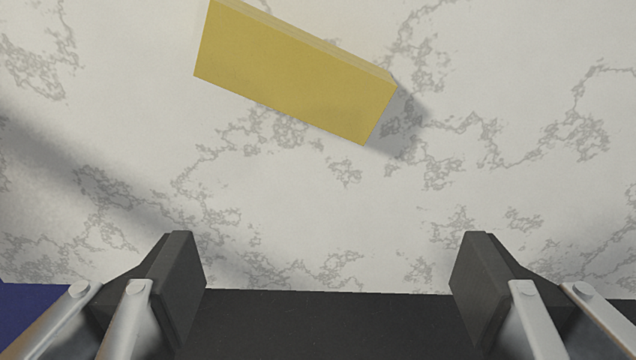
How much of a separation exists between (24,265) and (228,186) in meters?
0.29

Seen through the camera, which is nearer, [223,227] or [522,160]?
[522,160]

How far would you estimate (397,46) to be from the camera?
24.9cm

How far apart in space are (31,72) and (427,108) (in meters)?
0.33

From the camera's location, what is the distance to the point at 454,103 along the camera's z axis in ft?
0.90

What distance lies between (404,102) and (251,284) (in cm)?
28.3

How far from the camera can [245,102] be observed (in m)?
0.27

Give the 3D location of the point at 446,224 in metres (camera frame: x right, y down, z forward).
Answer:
(0.139, 0.048, 0.345)

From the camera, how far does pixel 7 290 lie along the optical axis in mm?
1660

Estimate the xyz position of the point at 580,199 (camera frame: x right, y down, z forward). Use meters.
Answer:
(0.267, 0.020, 0.326)

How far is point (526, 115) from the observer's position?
0.912 feet

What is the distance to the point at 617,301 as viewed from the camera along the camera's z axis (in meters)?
0.69

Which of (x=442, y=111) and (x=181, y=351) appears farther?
(x=181, y=351)

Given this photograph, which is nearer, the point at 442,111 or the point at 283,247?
the point at 442,111

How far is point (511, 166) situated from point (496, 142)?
0.03 m

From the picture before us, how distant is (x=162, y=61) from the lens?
257mm

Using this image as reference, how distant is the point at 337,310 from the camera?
65.0 centimetres
